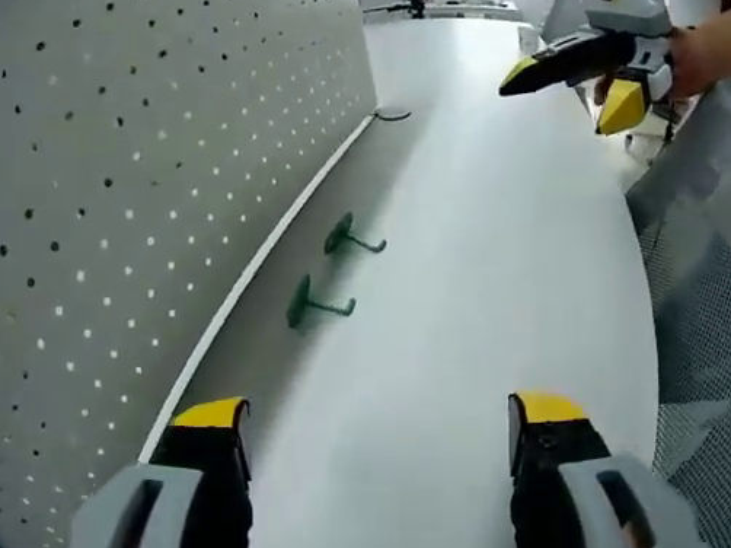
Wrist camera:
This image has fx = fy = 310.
Prompt: Give me the range from the camera to the white bench near (490, 265). Use cm. Answer in a sentence.
Response: It's 23.2 centimetres away.

Prompt: If I'm looking through this camera, how far away is the spot at pixel (182, 178)? Use cm. Tell me briefly.
Response: About 18.4 centimetres.

Prompt: How much extra depth does the spot at pixel (351, 42) have over the spot at pixel (168, 443)? Use cm. Answer in a sentence.
Response: Depth difference is 26.3 centimetres.

Prompt: In terms of distance from the camera, does the spot at pixel (156, 99) exceed the spot at pixel (568, 475)? (Y/N)
Response: Y

Prompt: Need the closer of the spot at pixel (342, 413) and the spot at pixel (345, 228) to the camera. Answer in a sentence.
Response: The spot at pixel (342, 413) is nearer the lens.

